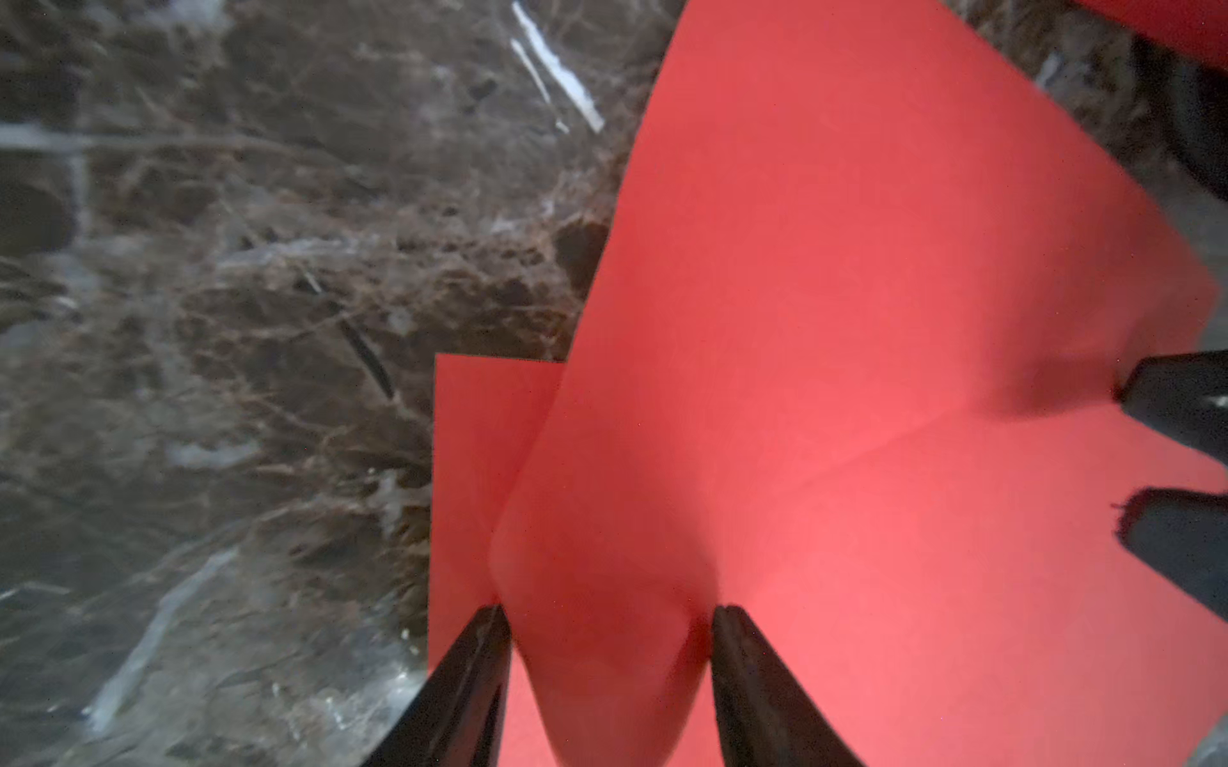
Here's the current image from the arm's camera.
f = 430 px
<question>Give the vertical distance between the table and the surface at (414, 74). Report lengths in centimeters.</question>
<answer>0.0 centimetres</answer>
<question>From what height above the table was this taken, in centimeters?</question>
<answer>9.2 centimetres</answer>
